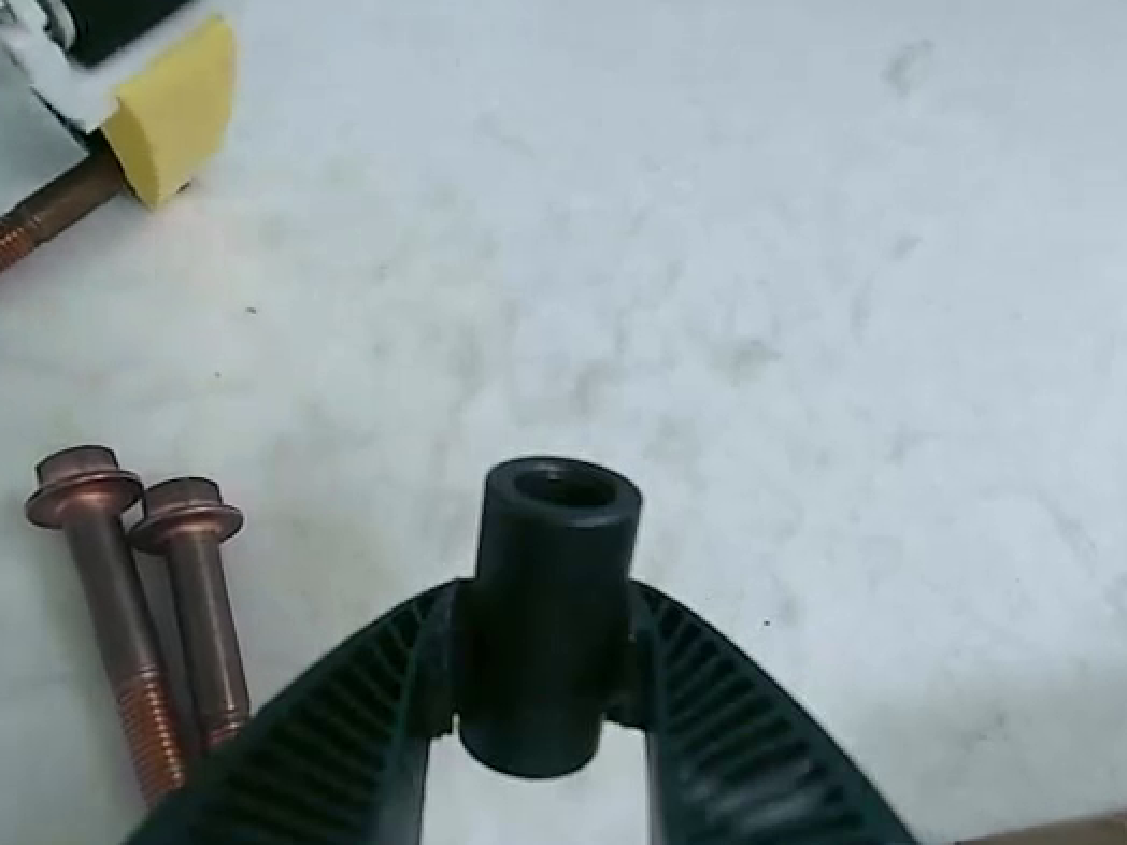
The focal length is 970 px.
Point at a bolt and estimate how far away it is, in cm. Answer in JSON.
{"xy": [188, 521], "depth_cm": 18.0}
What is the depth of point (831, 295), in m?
0.260
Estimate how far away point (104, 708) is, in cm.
18.0
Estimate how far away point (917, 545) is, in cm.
22.9
